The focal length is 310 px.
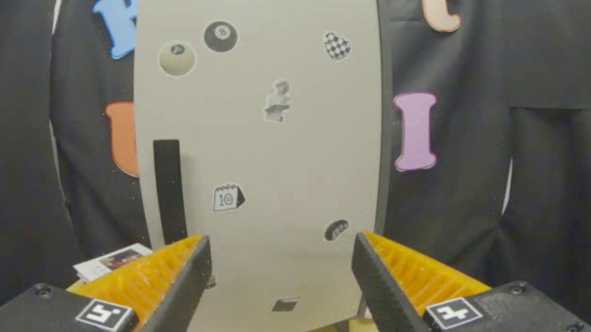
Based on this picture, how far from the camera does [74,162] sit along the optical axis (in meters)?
0.932

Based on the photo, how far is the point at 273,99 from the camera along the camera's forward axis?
0.368 meters

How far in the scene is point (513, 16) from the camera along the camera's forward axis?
2.667 feet

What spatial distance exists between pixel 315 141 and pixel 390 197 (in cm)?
77.1

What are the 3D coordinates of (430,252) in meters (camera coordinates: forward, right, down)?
(1.158, 0.567, 0.432)

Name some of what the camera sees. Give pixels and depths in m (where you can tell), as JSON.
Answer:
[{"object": "shoe cabinet", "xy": [265, 125], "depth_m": 0.370}, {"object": "dark vertical handle", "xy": [169, 191]}]

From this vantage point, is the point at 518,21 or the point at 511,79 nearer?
the point at 518,21

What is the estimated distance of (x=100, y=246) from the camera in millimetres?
1024

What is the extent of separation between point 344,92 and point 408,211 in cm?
83.9

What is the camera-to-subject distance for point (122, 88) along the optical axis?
2.977ft

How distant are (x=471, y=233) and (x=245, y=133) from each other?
3.867 feet

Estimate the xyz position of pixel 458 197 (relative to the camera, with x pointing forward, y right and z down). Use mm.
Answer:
(1084, 641, 161)

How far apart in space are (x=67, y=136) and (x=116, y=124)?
0.761 ft

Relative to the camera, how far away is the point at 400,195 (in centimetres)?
108.7

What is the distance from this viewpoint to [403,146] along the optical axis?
3.398 feet

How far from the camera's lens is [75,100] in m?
0.889

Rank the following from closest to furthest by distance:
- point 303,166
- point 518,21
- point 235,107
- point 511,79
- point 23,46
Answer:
point 235,107 < point 303,166 < point 23,46 < point 518,21 < point 511,79

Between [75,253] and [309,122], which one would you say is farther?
[75,253]
